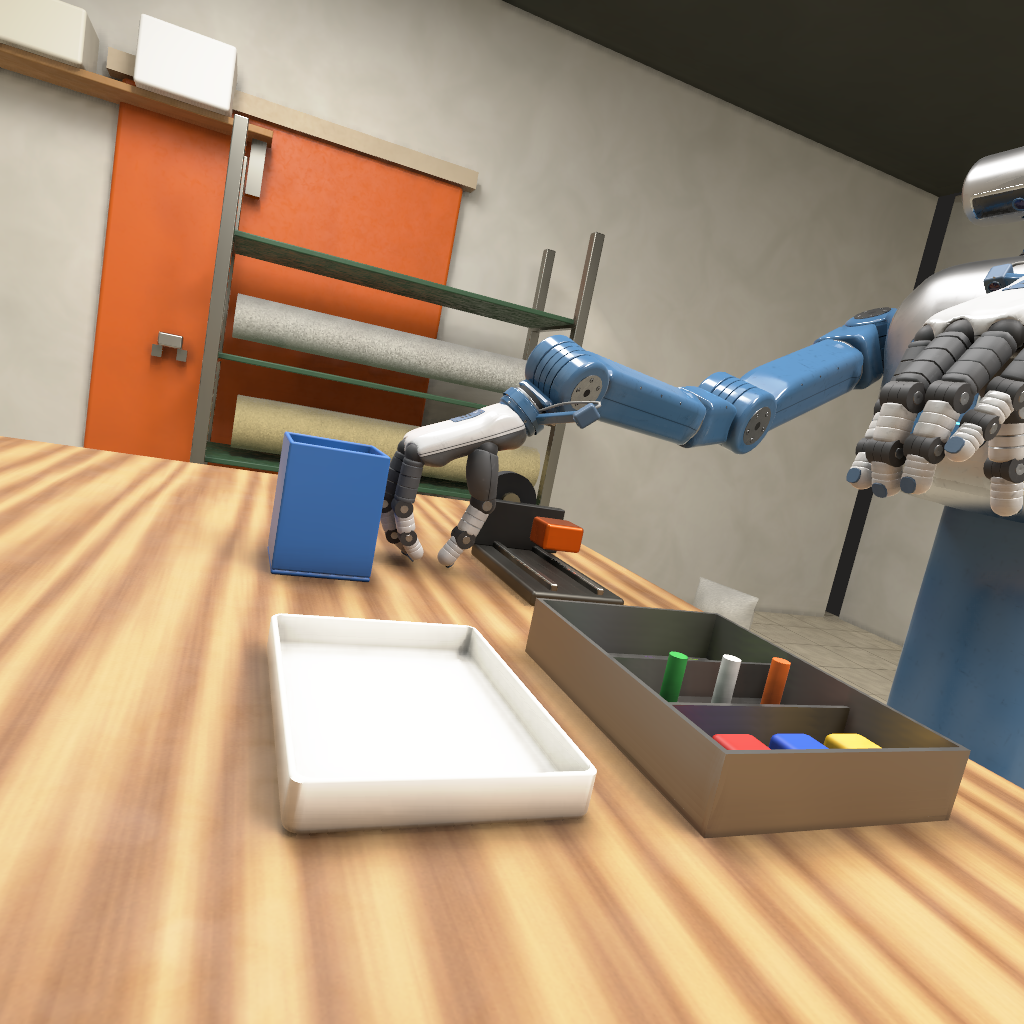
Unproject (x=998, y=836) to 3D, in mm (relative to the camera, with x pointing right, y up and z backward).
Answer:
(314, -210, -443)

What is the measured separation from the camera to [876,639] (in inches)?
181.97

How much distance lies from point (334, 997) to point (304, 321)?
2.874m

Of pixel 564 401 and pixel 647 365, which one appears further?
pixel 647 365

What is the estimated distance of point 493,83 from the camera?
340.7 cm

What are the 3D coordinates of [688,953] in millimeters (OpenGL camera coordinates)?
(74, -185, -287)

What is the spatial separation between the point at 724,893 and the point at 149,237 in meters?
3.416

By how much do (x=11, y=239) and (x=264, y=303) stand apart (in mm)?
1116

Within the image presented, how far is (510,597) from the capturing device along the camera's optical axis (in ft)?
2.545

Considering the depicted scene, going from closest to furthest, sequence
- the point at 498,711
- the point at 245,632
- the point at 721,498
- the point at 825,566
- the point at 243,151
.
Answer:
the point at 498,711 → the point at 245,632 → the point at 243,151 → the point at 721,498 → the point at 825,566

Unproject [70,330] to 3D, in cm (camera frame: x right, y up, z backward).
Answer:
(-192.5, 79.1, -299.1)

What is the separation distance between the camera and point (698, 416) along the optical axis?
1.028 meters

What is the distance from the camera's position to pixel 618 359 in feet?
13.022

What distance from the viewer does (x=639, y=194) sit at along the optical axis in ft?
12.483

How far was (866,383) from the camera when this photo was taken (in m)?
1.313

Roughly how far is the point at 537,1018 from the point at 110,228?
11.372 feet

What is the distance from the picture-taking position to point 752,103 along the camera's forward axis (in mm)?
3840

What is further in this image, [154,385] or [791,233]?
[791,233]

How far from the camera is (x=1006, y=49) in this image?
296.3 cm

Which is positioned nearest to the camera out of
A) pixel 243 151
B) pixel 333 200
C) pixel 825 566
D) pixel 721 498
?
pixel 243 151

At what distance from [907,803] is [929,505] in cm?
479.0

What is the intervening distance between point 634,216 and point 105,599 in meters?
3.837
